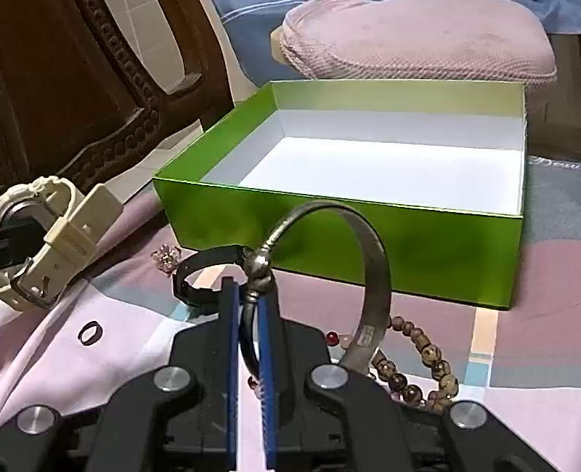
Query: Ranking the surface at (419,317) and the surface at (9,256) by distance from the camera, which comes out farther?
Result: the surface at (419,317)
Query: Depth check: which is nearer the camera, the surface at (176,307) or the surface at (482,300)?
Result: the surface at (482,300)
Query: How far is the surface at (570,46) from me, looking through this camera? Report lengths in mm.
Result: 900 millimeters
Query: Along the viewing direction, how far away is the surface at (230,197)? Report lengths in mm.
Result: 314 millimeters
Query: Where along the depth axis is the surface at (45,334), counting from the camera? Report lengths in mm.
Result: 308 millimeters
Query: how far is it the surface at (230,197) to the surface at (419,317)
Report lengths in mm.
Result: 153 millimeters
